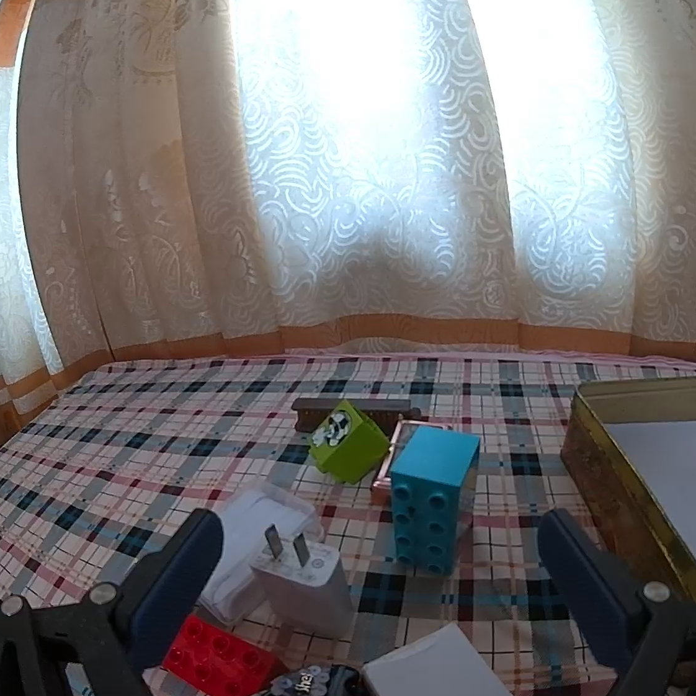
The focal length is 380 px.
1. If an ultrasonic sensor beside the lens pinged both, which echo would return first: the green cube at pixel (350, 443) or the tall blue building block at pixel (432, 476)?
the tall blue building block
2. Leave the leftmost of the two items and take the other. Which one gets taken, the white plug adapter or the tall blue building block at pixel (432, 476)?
the tall blue building block
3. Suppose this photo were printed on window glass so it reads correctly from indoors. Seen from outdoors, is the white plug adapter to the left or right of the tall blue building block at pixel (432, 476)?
right
